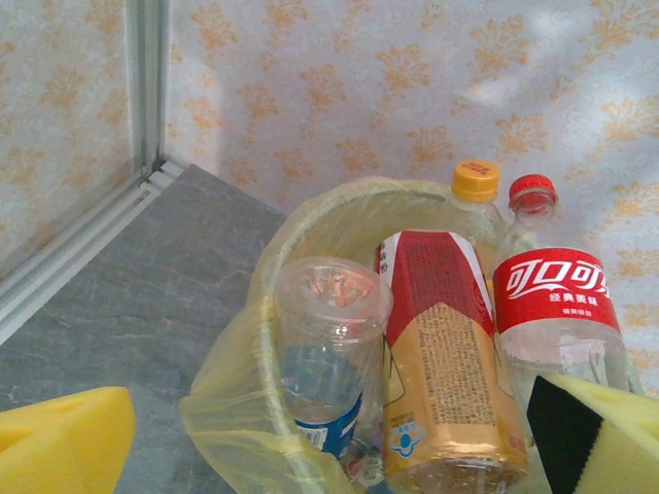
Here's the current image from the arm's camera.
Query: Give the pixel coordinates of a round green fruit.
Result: No round green fruit in view.
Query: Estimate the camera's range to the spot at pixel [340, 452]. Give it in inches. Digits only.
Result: 8.9
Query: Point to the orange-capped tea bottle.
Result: [443, 351]
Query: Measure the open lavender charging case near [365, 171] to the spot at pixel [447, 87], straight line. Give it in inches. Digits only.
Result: Not found.
